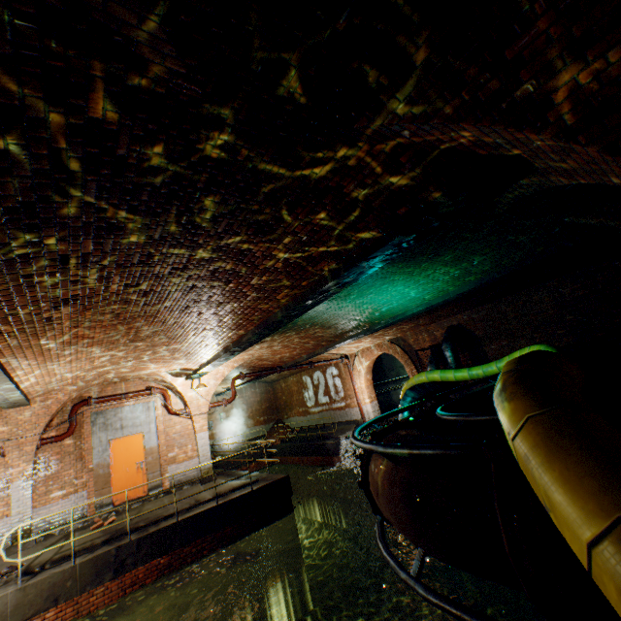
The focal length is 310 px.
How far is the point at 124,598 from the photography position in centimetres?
809

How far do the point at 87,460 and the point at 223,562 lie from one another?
217 inches

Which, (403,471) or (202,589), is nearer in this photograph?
(403,471)

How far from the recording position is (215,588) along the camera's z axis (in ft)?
30.7

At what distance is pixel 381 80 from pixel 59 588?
12.0 m

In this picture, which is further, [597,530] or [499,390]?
[499,390]

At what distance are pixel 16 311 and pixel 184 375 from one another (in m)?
8.00

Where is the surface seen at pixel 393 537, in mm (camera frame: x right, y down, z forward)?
(3761, 10273, 14078)

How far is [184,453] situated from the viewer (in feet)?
39.7

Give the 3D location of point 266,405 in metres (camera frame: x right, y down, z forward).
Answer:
(-3.62, 7.76, 25.45)

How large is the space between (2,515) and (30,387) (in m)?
4.43

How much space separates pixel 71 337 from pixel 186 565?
7.79 meters

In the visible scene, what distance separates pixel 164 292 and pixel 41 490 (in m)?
9.36

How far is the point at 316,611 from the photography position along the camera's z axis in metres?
10.5

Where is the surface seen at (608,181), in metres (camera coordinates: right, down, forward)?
(2.96, -1.28, 3.08)

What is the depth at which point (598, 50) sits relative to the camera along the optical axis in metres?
2.00

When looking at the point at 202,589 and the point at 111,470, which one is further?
the point at 111,470

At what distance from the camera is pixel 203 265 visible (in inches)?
181

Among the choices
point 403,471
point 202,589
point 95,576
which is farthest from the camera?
point 202,589

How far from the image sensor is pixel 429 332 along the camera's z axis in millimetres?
14648

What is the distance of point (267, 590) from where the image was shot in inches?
398

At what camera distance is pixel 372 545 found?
47.1 ft

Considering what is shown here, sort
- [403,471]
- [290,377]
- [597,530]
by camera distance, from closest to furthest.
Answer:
1. [597,530]
2. [403,471]
3. [290,377]
